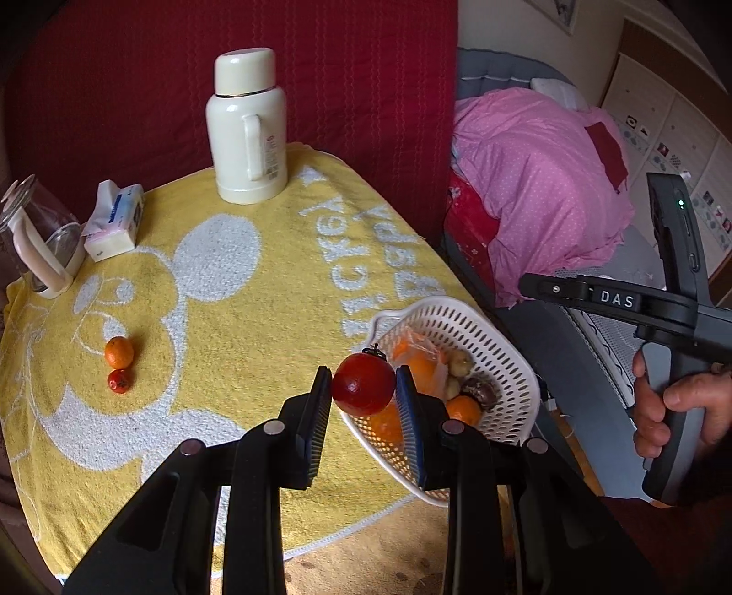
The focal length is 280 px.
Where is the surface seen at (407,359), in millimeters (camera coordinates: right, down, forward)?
(43, 54, 263)

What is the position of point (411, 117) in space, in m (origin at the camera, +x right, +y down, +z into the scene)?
(0.185, -0.709, 0.905)

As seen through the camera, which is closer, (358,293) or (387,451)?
(387,451)

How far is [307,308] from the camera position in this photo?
324mm

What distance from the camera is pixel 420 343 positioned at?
0.26 m

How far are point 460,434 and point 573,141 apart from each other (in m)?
1.42

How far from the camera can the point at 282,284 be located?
33.8 centimetres

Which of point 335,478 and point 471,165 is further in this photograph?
point 471,165

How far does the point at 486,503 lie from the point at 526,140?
124.6cm

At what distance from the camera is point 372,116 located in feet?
2.79

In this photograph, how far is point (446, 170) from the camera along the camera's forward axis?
113.8 centimetres

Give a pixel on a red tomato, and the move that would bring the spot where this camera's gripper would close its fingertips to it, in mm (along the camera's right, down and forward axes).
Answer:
[363, 383], offset (0, -1, -17)

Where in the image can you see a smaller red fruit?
[119,381]

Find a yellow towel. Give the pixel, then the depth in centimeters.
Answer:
(256, 311), 31.2 centimeters

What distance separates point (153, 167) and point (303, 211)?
0.66 meters

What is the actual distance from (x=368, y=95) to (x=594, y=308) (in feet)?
3.26

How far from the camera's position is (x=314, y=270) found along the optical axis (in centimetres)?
35.6

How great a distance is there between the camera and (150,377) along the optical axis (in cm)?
24.5

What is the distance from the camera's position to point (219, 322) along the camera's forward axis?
297mm

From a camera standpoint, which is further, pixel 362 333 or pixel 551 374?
pixel 551 374
